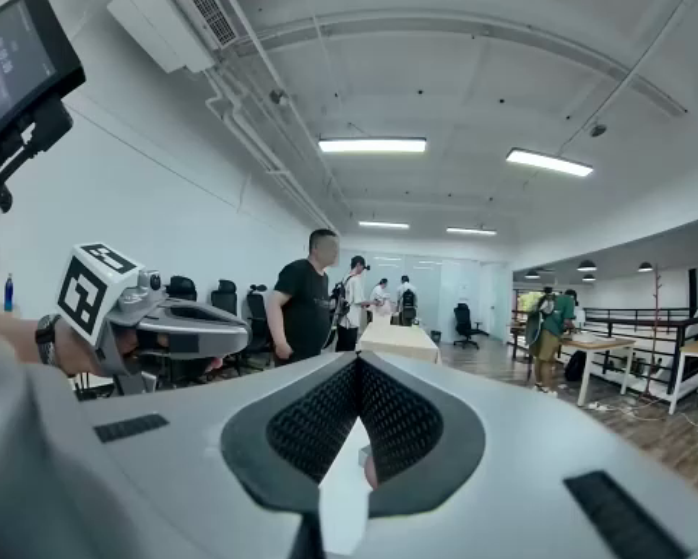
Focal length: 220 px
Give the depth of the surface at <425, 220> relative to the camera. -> 5.99m
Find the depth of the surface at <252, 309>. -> 3.39m
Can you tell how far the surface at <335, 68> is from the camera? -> 1.84m
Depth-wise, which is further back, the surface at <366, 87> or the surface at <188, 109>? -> the surface at <366, 87>
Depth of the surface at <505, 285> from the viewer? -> 5.58m
